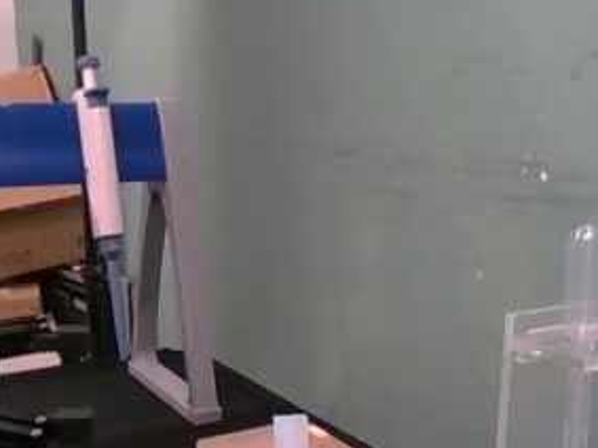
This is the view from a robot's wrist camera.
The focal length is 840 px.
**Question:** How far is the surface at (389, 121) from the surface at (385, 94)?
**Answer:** 3.5cm

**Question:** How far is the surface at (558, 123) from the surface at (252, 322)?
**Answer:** 72.4cm

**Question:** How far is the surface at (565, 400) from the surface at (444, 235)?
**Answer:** 67.3cm

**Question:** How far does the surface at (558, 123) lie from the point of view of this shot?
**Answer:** 82.7cm

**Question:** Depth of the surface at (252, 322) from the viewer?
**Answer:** 141.7cm

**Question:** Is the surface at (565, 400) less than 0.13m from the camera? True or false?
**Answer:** false

